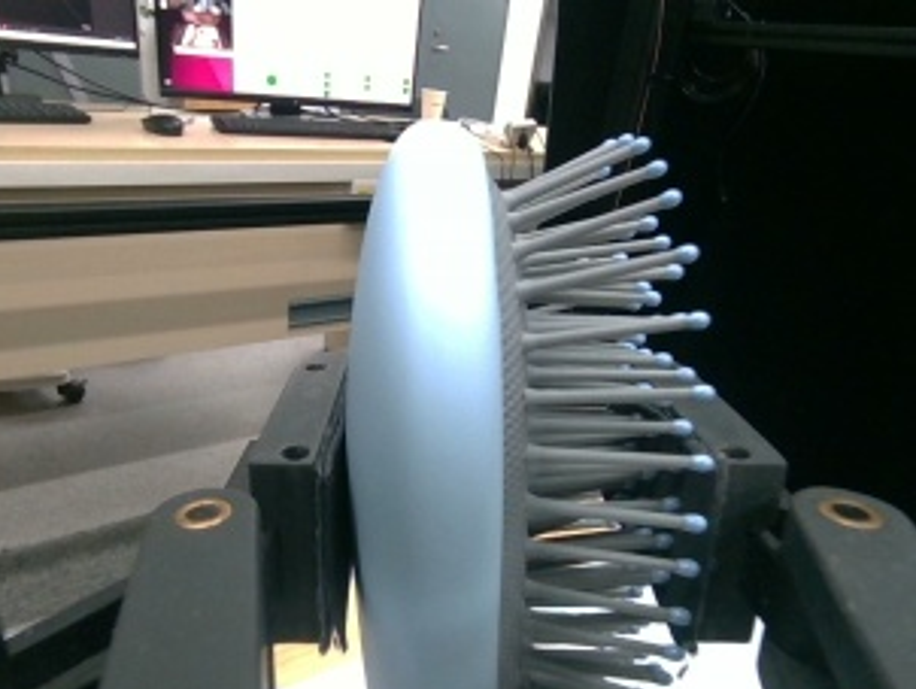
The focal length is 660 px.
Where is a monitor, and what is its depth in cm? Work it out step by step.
Position in the image: (286, 53)
Opposite edges: (144, 56), (414, 56)
Apparent size = 414 - 144 = 270 px
Actual size ≈ 62.5 cm
Depth = focal length · actual size / apparent size = 660 · 62.5 / 270 = 152.8 cm
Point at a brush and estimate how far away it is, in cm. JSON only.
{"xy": [541, 572], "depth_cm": 8.9}
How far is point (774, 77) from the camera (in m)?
1.196
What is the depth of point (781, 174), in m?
1.228
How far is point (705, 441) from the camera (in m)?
0.087
